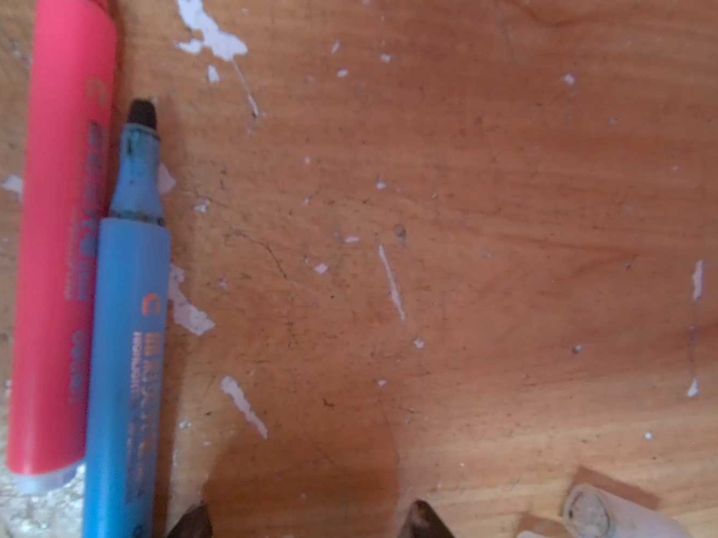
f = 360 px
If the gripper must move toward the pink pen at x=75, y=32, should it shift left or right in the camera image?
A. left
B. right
A
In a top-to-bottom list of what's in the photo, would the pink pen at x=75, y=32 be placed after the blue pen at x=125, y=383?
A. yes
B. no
B
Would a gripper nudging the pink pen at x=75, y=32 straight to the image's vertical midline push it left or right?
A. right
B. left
A
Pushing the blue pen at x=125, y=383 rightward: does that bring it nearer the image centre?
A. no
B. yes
B
